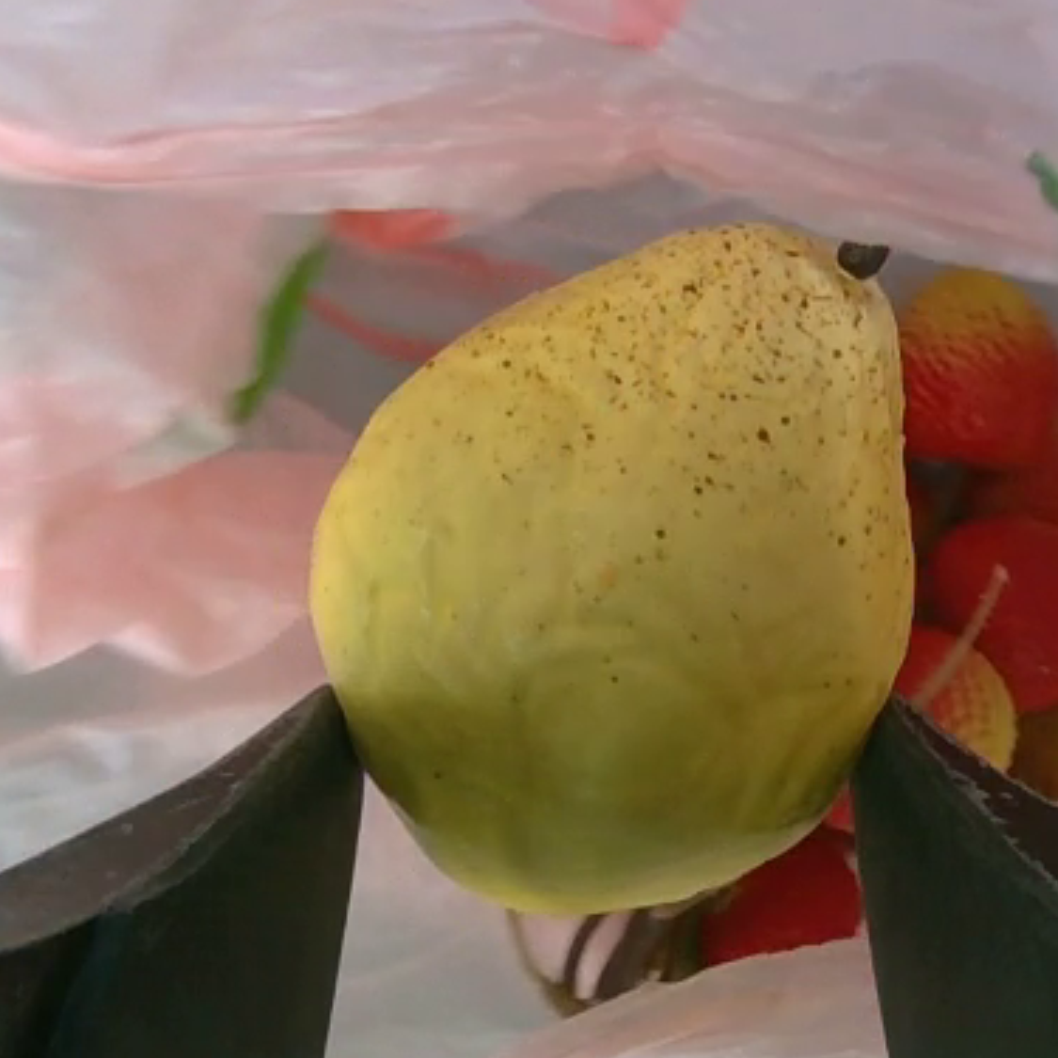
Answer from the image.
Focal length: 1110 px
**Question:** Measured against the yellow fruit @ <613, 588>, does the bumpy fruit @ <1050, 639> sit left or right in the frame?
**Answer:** right

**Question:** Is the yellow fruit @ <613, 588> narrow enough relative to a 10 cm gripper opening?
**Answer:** yes

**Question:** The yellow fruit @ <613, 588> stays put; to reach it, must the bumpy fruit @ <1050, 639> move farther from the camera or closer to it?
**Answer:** closer

